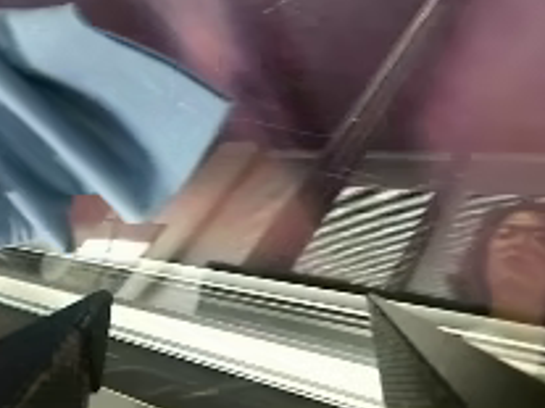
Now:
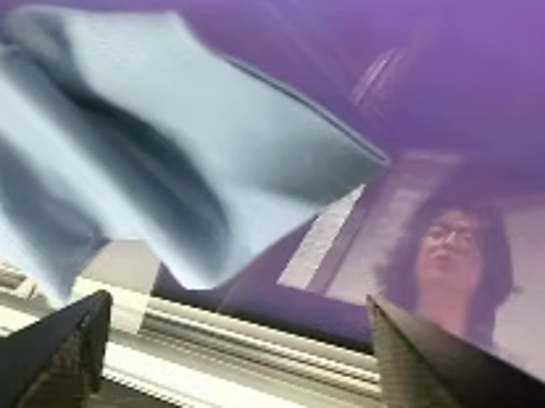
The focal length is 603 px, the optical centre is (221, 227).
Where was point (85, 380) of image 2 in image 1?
on the gripper
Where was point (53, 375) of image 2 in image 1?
on the gripper
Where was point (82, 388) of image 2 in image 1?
on the gripper
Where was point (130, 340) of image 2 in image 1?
[132, 304]
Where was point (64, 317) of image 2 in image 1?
on the gripper
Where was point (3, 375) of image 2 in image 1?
on the gripper
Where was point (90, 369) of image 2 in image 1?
on the gripper
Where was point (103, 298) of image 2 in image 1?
on the gripper
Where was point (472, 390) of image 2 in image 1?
on the gripper
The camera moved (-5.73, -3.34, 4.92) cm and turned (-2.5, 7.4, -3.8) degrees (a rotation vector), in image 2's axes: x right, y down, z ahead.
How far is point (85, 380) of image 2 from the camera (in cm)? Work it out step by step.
Same point in image 1: it moves with the camera, so can't triangulate
Depth ≈ 17.5 cm
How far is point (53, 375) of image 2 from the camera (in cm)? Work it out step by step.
Same point in image 1: it moves with the camera, so can't triangulate
Depth ≈ 15.3 cm
